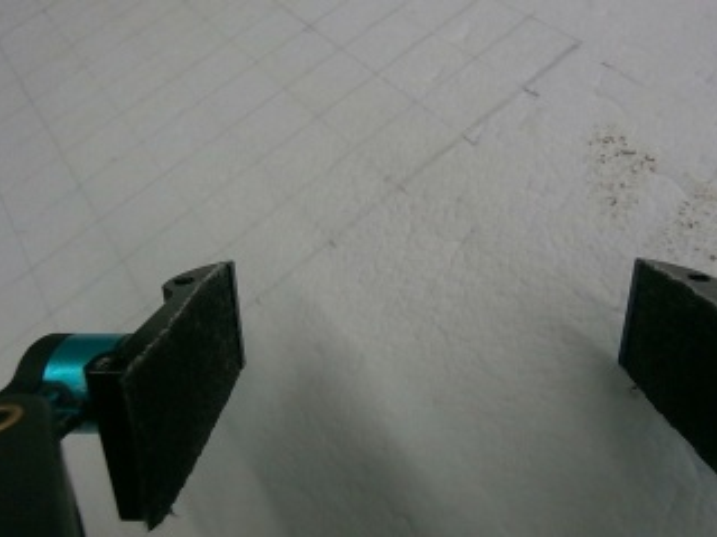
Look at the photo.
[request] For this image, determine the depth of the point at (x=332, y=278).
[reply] approx. 0.122m
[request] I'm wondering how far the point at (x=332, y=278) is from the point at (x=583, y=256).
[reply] approx. 0.059m
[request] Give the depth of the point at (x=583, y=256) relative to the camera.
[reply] approx. 0.109m
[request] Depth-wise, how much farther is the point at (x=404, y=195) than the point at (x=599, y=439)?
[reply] approx. 0.038m
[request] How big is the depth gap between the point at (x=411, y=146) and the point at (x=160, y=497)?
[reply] approx. 0.067m
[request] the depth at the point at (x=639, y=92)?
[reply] approx. 0.127m
